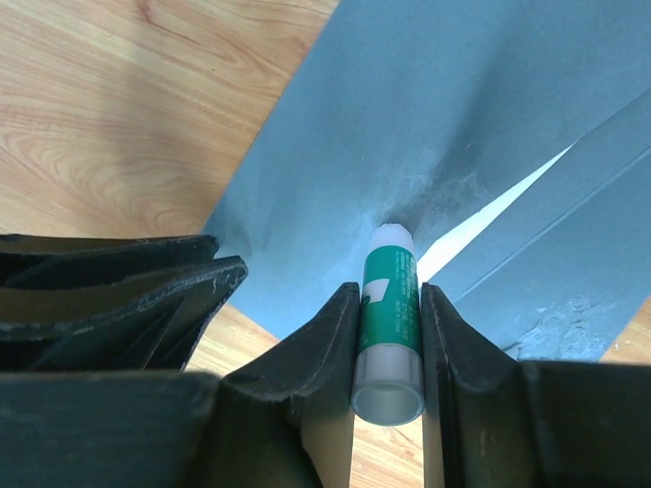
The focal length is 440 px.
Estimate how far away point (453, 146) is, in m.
0.160
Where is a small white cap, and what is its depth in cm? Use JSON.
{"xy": [388, 402], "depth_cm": 10.9}
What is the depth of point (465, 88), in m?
0.149
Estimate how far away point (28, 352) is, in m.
0.112
